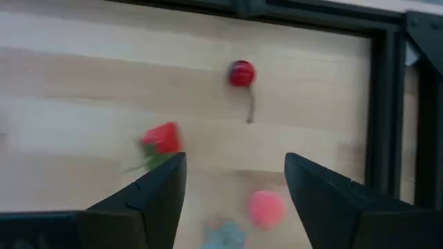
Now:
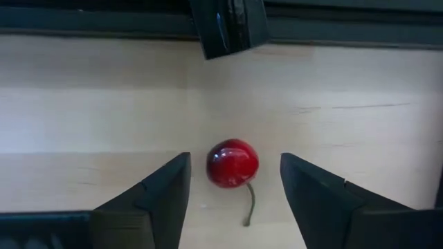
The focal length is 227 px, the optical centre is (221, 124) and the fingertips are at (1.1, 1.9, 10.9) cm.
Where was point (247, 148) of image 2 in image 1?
[252, 65]
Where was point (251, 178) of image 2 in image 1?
[251, 82]
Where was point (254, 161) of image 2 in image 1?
[254, 73]
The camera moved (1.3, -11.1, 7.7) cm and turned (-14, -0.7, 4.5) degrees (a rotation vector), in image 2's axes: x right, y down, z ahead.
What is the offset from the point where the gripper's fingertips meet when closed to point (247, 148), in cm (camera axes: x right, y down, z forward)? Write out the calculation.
Same point in image 1: (252, 65)
Lens distortion: small
Without the rotation = (252, 65) rotated by (14, 0.7, -4.5) degrees = (251, -2)
Parallax in y = -2 − 148 = -150 px
Pixels from centre = -2 − 124 = -126 px
Depth = (focal length × move down − pixels from centre × move ahead) / parallax = (227 × (-11.1) − (-126) × 7.7) / (-150) = (-2519.7 − (-970.2)) / (-150) = -1549.5 / (-150) = 10.3 cm
Right of the camera = (x − centre x) × depth / focal length = (247 − 221) × 10.3 / 227 = 1.2 cm
Down from the camera = (y − centre y) × depth / focal length = (148 − 124) × 10.3 / 227 = 1.1 cm
From the fingertips = (right, down, depth) − fingertips = (1.2, 1.1, 10.3) − (1.1, 1.9, 10.9) = (0.1, -0.8, -0.6) cm
Would closing now pinch that exact spot? yes
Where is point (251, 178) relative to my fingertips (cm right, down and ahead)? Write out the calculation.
Same point in image 1: (251, 82)
Lens distortion: small
Without the rotation = (251, 82) rotated by (14, 0.7, -4.5) degrees = (250, 18)
Parallax in y = 18 − 178 = -160 px
Pixels from centre = 18 − 124 = -106 px
Depth = (focal length × move down − pixels from centre × move ahead) / parallax = (227 × (-11.1) − (-106) × 7.7) / (-160) = (-2519.7 − (-816.2)) / (-160) = -1703.5 / (-160) = 10.6 cm
Right of the camera = (x − centre x) × depth / focal length = (251 − 221) × 10.6 / 227 = 1.4 cm
Down from the camera = (y − centre y) × depth / focal length = (178 − 124) × 10.6 / 227 = 2.5 cm
From the fingertips = (right, down, depth) − fingertips = (1.4, 2.5, 10.6) − (1.1, 1.9, 10.9) = (0.3, 0.6, -0.3) cm
Would closing now pinch that exact spot? yes
